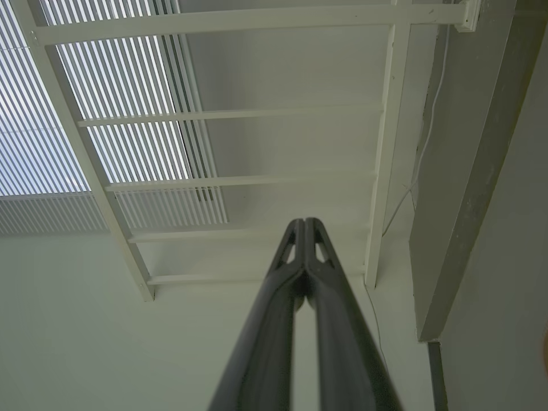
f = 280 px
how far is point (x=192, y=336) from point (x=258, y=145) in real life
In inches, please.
29.9 in

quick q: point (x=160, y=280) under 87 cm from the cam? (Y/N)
N

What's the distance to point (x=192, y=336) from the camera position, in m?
1.068 m

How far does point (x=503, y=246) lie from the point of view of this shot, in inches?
24.6 in

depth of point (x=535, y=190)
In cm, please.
52.2 cm

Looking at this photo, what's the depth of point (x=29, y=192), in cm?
124.0 cm

